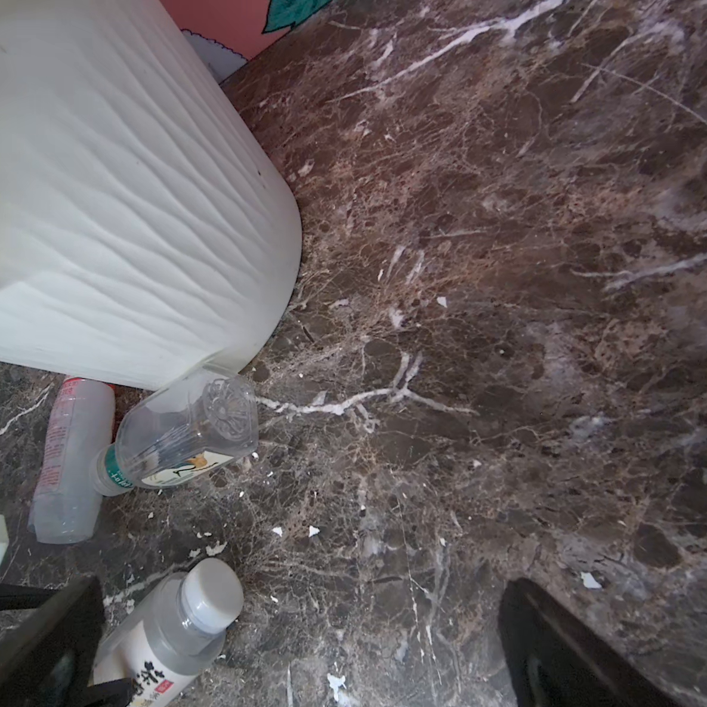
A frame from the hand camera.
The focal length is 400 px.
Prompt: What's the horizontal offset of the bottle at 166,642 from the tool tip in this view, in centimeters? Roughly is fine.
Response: 8 left

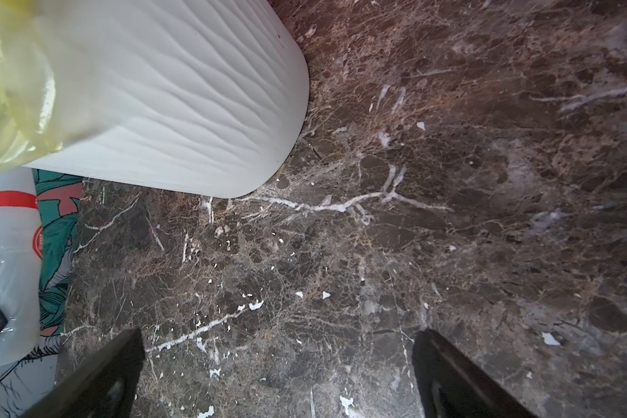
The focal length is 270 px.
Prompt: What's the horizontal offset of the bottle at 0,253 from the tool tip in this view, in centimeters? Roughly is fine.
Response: 25 left

